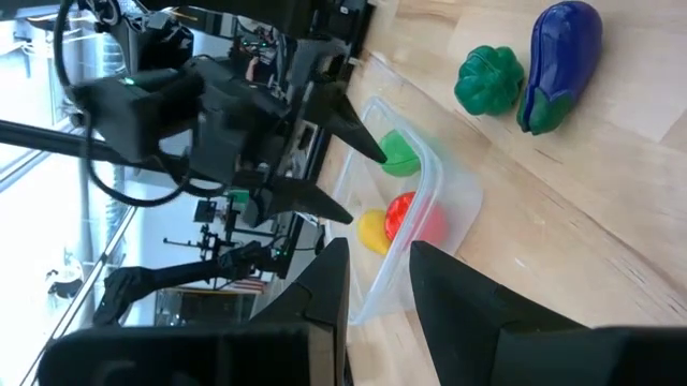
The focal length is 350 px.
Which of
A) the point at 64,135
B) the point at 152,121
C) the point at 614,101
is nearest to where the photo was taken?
the point at 614,101

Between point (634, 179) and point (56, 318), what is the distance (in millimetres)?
4830

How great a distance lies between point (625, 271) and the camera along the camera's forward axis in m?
0.171

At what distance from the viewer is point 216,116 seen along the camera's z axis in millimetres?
260

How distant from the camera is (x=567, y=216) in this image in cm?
20.5

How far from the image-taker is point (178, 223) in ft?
14.940

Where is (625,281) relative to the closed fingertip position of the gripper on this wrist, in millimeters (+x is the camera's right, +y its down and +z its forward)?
(131, 24, 61)

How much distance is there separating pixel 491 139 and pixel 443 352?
0.770 ft

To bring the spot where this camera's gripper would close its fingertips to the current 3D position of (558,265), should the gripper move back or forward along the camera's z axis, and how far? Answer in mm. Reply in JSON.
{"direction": "forward", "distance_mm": 96}

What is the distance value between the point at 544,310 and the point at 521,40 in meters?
0.266

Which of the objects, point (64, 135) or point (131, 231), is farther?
point (131, 231)

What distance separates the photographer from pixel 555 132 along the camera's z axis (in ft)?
0.730

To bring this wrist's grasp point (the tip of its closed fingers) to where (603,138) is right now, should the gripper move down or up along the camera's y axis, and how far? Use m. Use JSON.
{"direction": "up", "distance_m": 0.050}

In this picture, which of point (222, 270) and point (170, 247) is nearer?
point (222, 270)

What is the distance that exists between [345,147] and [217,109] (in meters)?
0.397

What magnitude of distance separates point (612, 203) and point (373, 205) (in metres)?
0.310

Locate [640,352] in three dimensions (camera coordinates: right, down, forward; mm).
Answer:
(32, 17, 37)

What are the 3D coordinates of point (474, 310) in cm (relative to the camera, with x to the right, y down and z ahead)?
(2.6, 2.2, 6.6)

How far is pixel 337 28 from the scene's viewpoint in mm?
655

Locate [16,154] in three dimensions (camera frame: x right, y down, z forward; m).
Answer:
(-2.738, -0.346, 2.911)

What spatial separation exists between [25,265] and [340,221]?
4154mm

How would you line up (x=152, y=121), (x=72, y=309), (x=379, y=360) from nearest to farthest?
(x=152, y=121), (x=379, y=360), (x=72, y=309)

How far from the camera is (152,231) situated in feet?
14.615

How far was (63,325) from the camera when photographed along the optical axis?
353.5cm

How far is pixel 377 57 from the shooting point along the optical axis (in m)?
0.570

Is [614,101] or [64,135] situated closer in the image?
[614,101]

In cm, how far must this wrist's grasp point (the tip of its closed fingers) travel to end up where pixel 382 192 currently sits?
35.0
